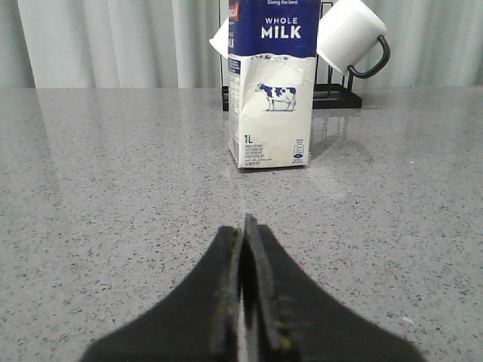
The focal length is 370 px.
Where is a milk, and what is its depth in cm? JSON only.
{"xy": [272, 34], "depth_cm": 32.4}
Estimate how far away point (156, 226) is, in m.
0.28
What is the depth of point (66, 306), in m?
0.21
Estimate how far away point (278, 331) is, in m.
0.07
